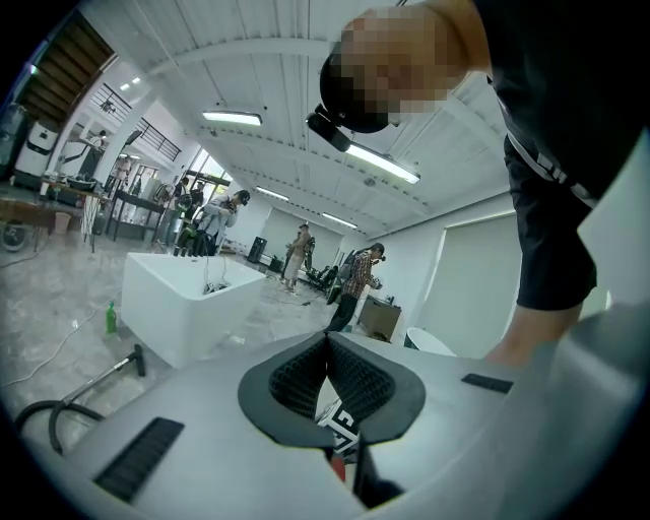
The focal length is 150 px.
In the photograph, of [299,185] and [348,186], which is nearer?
[348,186]

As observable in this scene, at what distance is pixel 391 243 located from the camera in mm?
4256

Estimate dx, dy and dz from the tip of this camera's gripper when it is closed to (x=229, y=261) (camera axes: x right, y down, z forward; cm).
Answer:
(-141.6, 2.1, 195.9)

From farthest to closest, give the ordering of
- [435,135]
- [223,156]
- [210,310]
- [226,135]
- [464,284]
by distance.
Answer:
[223,156] → [226,135] → [464,284] → [435,135] → [210,310]

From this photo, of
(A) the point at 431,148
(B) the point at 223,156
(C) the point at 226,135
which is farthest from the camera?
(B) the point at 223,156

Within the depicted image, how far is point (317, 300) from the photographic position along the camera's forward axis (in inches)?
167.40

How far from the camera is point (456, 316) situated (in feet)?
5.761

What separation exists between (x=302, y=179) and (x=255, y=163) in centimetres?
140.8

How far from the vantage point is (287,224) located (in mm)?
5047

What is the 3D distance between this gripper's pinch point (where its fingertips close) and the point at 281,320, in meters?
2.365

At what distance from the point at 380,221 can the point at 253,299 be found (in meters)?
4.238

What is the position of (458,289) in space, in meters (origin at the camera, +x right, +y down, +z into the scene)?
(2.059, 0.514, 1.890)

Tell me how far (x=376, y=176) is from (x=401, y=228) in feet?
5.969

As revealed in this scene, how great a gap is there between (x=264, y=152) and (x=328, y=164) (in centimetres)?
165.7

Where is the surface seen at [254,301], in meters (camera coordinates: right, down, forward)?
(-0.923, 0.593, 1.896)

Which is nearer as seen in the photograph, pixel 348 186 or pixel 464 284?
pixel 464 284

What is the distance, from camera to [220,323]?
1.102 meters

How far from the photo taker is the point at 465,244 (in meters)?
1.985

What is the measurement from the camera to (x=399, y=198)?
273.4 cm

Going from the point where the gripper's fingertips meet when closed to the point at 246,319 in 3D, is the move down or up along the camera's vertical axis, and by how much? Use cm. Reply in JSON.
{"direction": "down", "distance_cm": 75.0}

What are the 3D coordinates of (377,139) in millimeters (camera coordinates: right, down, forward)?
(749, -1651, 1799)

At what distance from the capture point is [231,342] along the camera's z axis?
1.228 meters

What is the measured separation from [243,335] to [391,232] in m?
4.446

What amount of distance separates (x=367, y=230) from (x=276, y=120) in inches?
156.47

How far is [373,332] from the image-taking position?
2817mm

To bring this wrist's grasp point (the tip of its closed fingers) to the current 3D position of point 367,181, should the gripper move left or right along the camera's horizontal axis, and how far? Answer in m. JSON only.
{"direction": "right", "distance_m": 0.694}
